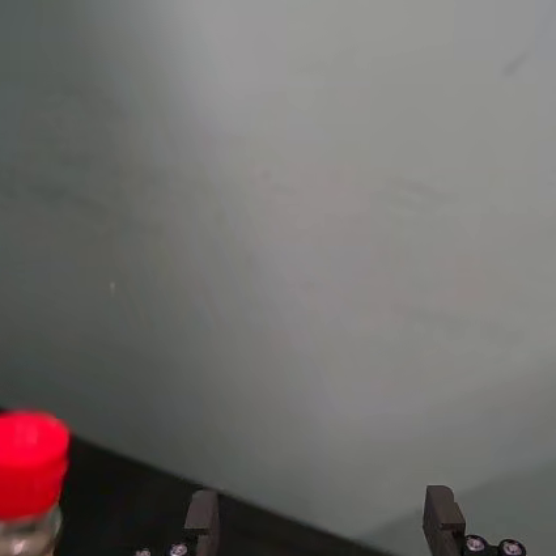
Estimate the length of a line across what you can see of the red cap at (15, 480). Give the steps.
Actual size ≈ 3.6 cm
Edge pixels: (11, 519), (25, 411)
Size in pixels = √((25 − 11)² + (519 − 411)²) = 109 px
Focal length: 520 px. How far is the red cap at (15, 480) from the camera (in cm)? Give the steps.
Depth = focal length × actual size / size in pixels = 520 × 3.6 / 109 = 17.2 cm
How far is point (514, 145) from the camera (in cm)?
59.1
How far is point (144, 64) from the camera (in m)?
0.650
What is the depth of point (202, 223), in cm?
68.5
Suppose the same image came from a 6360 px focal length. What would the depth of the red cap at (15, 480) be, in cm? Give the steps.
Depth = focal length × actual size / size in pixels = 6360 × 3.6 / 109 = 210.1 cm
